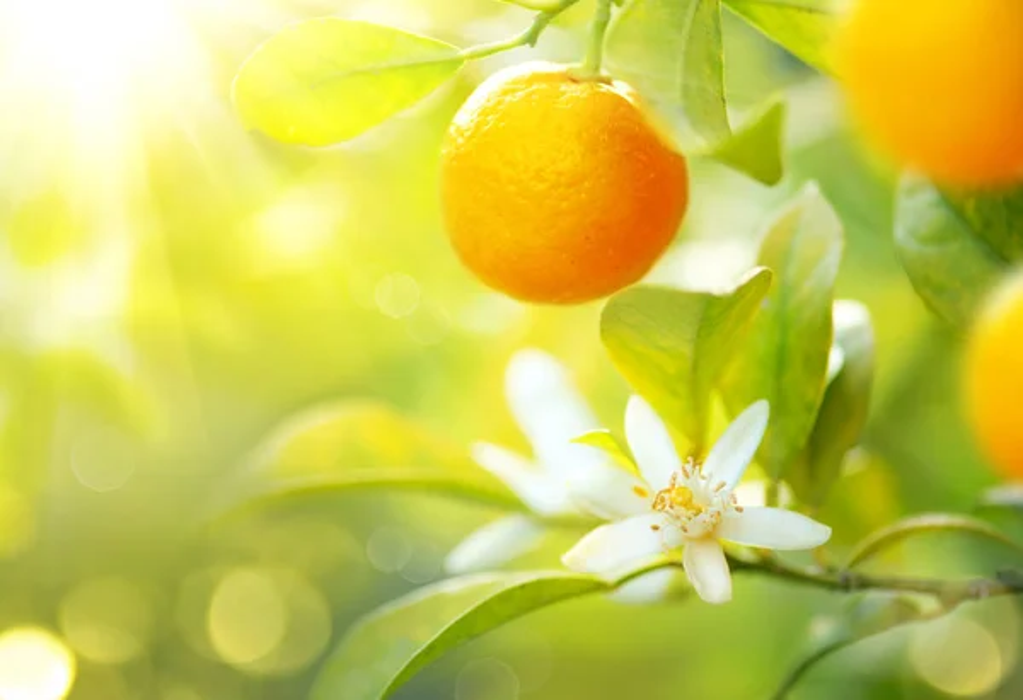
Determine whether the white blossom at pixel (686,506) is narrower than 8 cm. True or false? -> True
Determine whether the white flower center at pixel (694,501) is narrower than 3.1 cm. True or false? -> True
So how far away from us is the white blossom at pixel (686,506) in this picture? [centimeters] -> 34.7 cm
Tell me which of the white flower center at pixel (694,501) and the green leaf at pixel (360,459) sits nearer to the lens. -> The white flower center
